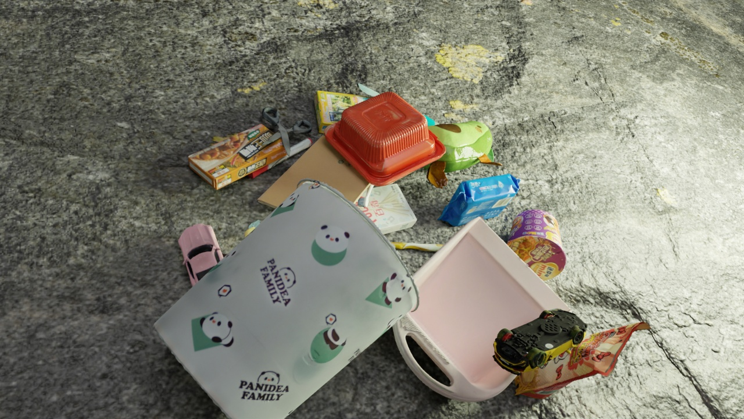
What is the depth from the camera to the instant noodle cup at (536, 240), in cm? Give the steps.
Edges: (515, 217), (565, 266)
Real span across the view ~ 12.8 cm
Span in the image = sqrt((565 - 515)**2 + (266 - 217)**2) = 70 px
Focal length ~ 530 px
Depth = focal length * real span / span in the image = 530 * 12.8 / 70 = 96.9 cm
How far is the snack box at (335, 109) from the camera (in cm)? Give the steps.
Edges: (319, 133), (366, 96)
Real span across the view ~ 11.7 cm
Span in the image = sqrt((366 - 319)**2 + (133 - 96)**2) = 60 px
Depth = focal length * real span / span in the image = 530 * 11.7 / 60 = 103.3 cm
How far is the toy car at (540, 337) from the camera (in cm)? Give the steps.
Edges: (494, 360), (582, 321)
Real span across the view ~ 13.9 cm
Span in the image = sqrt((582 - 494)**2 + (360 - 321)**2) = 96 px
Depth = focal length * real span / span in the image = 530 * 13.9 / 96 = 76.7 cm
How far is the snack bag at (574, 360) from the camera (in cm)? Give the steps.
Edges: (517, 394), (647, 322)
Real span across the view ~ 22.2 cm
Span in the image = sqrt((647 - 517)**2 + (394 - 322)**2) = 149 px
Depth = focal length * real span / span in the image = 530 * 22.2 / 149 = 79.0 cm
